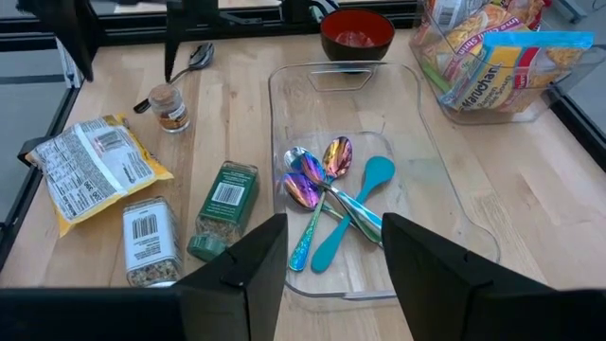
If I want a cropped picture showing the blue top strip without the green-lidded jar, should I cut from the right or left side?
Left
Relative to the blue top strip, is steering to the right a move away from or toward it?
Toward
